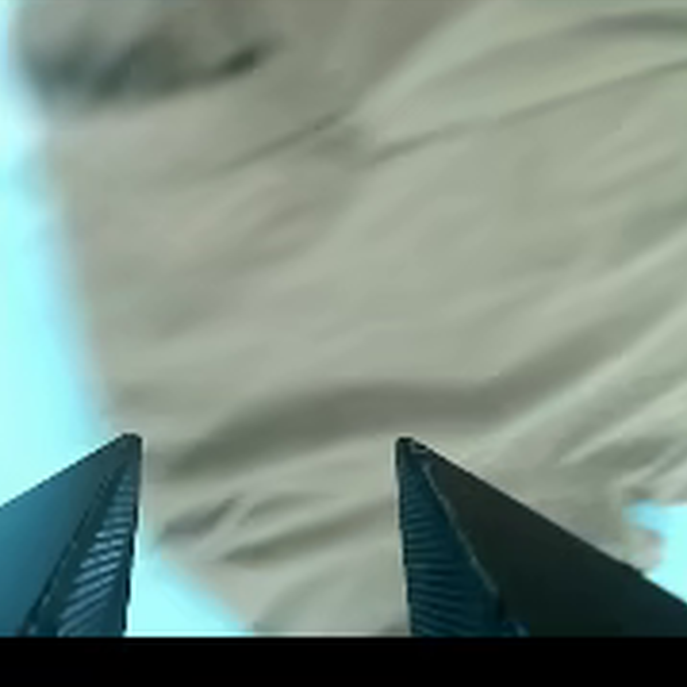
Along the viewing direction, how far away is the point at column 189, row 566? Tell me briefly. -> 12.8 inches from the camera.
Quick check: how far is the point at column 351, row 47 from the point at column 378, row 28? Tell me briefly. -> About 0.3 inches apart.
Tell me how far into the scene the point at column 186, row 539 sits, measured from the camera. Tell me briefly. -> Approximately 12.3 inches.
So how far away from us is the point at column 358, row 278 in this picture? Tell me briefly. -> 10.6 inches, roughly.
Estimate the camera's range to the point at column 351, row 47. Tell me briefly. -> I'd say 8.6 inches.
camera to the point at column 520, row 243 longer than camera to the point at column 236, row 47? Reply YES or NO. -> YES
Tell me the distance between the point at column 236, row 47 and the point at column 186, row 539. Tell me briefly. -> It's about 6.9 inches.
